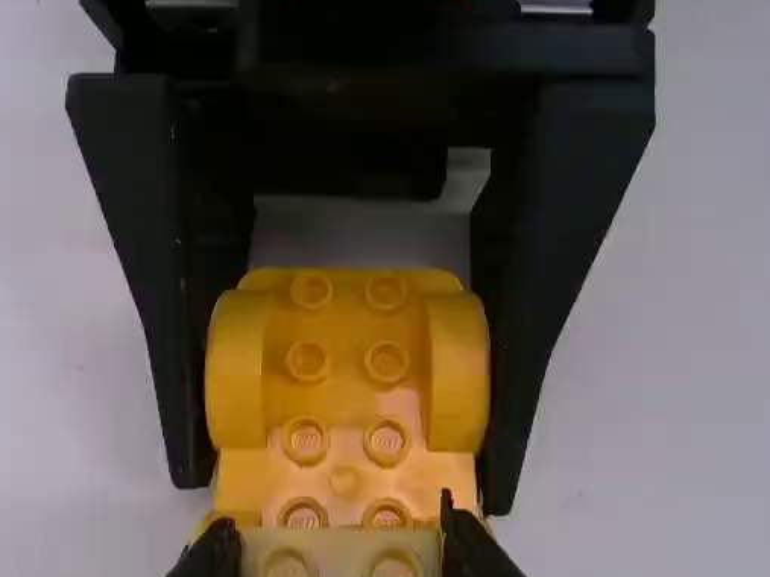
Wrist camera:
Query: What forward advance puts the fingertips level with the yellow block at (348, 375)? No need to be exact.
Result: 3 centimetres
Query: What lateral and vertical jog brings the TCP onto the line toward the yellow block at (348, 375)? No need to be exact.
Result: right by 0 centimetres; up by 1 centimetre
